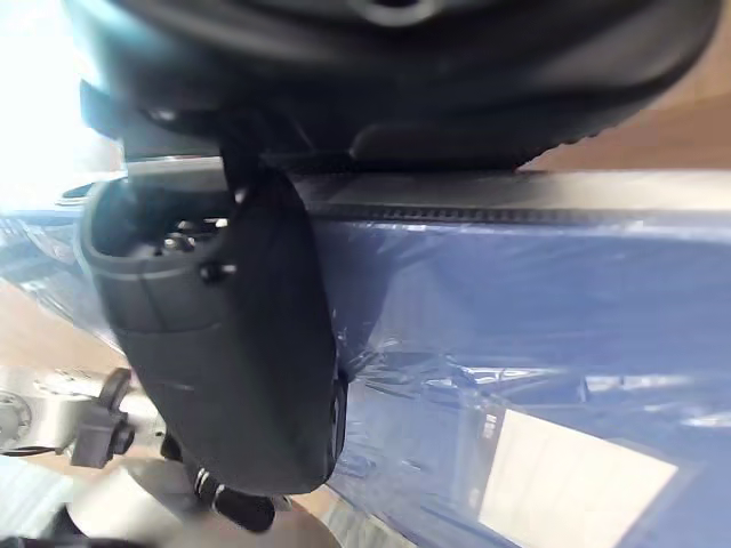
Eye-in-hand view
[request] What's the z-distance of the spot at pixel (432,472) from the camera in millimeters? Answer in JSON.
[reply] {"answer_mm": 120}
[request] Say the depth of the spot at pixel (496,513). I need it in millimeters. Answer in JSON.
[reply] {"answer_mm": 120}
[request] Am I right that the spot at pixel (37,266) is closer to the camera than the spot at pixel (513,273), or not? Answer in JSON.
[reply] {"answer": false}
[request] Now find how far the spot at pixel (432,472) is from the spot at pixel (353,279). I need it in millimeters. Answer in JSON.
[reply] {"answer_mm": 81}
[request] how far away is the spot at pixel (353,279) from the camera in this shot
I need it in millimeters. Answer in JSON.
[reply] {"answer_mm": 81}
[request] Looking at this photo, what's the depth of the spot at pixel (641,296) in millimeters? Answer in JSON.
[reply] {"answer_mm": 57}
[request] What's the straight distance from the spot at pixel (641,296) over to the spot at pixel (496,513) in millimeters? Answer in JSON.
[reply] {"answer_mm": 101}
